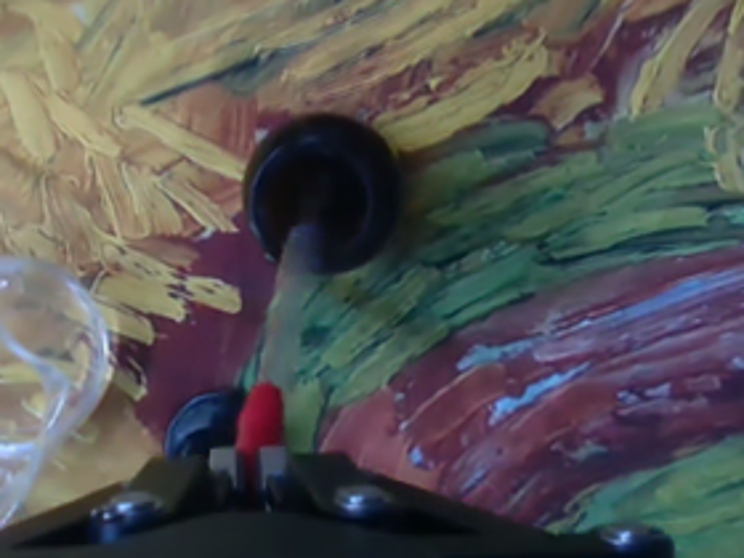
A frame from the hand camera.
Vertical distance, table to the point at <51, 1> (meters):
0.000
